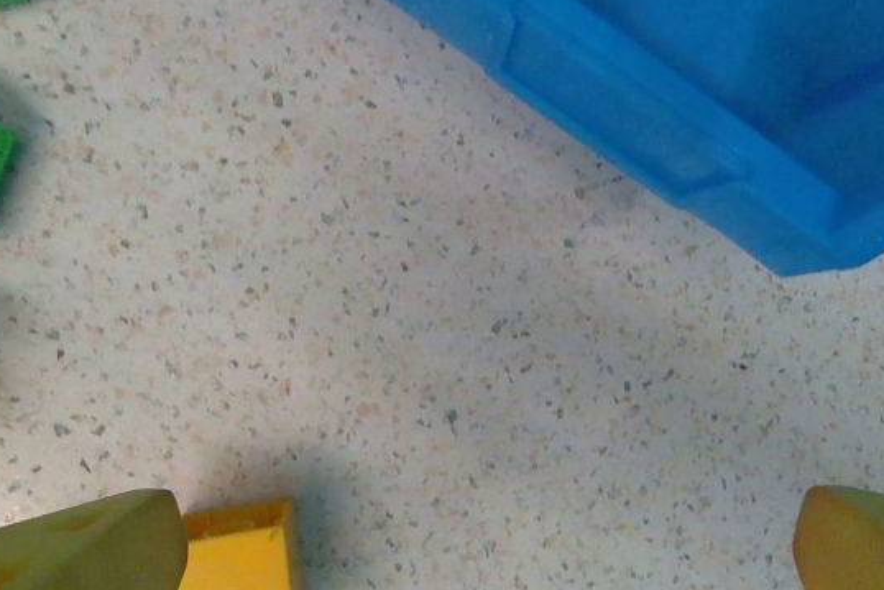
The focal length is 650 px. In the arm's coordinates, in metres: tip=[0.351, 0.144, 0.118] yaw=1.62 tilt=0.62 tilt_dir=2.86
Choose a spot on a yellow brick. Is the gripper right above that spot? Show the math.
Yellow brick: at (244, 585)
Going straight down, the gripper lands at: (410, 438)
Error right in the picture ≈ -0.044 m
Error up in the picture ≈ -0.031 m
Picture right, in the arm's axes = (cos(yaw), sin(yaw)) = (cos(1.62), sin(1.62)) = (-0.049, 0.999)
Picture up, in the arm's axes = (-sin(yaw), cos(yaw)) = (-0.999, -0.049)
Move = error right * picture right + error up * picture up = -0.044 * (-0.049, 0.999) + (-0.031) * (-0.999, -0.049) = (0.033, -0.042) m
New position = tip + move = (0.351, 0.144) + (0.033, -0.042) = (0.384, 0.102) m
Distance to move = sqrt(0.033^2 + (-0.042)^2) = 0.053 m
Lined up (within 0.02 m)? 0.053 >= 0.02, so no
